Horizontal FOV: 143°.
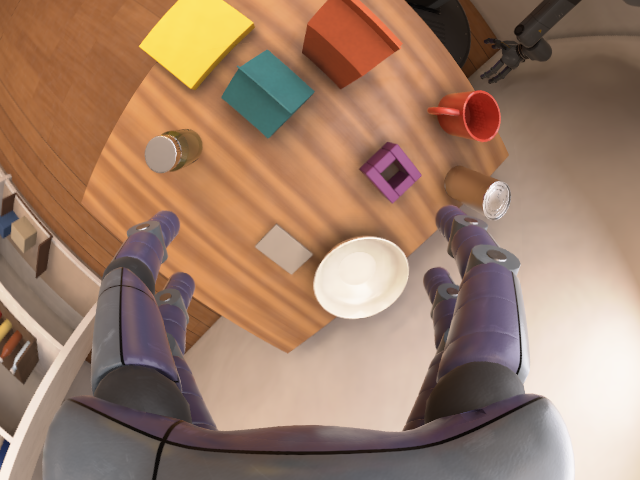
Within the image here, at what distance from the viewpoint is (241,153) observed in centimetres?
38.6

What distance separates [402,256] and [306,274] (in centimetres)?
18.6

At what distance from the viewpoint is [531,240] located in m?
0.372

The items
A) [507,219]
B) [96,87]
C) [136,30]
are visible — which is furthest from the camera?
[96,87]

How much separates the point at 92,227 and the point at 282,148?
1.516 m

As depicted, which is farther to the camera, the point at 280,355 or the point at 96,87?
the point at 96,87

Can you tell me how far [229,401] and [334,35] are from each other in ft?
3.452

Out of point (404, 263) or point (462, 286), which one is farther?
point (404, 263)

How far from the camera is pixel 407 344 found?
0.462 meters

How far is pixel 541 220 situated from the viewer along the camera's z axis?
37.2 cm

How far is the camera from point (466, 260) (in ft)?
0.302

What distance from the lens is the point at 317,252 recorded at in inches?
18.90

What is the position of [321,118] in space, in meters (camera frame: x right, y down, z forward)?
(0.002, -0.193, 0.377)

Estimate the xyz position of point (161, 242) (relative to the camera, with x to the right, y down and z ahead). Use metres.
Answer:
(-0.081, 0.001, 0.115)

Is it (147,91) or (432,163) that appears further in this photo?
(432,163)

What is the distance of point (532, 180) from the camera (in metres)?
0.434

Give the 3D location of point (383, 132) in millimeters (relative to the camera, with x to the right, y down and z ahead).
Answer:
(106, -180, 396)

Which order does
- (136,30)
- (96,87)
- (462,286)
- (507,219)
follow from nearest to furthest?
(462,286) → (507,219) → (136,30) → (96,87)

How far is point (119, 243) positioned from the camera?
1202 mm

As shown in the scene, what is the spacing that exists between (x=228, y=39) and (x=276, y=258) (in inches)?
15.09

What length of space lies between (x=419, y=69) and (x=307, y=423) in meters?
0.756

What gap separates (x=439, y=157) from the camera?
42.4 centimetres

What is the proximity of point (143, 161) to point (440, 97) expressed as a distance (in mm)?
537
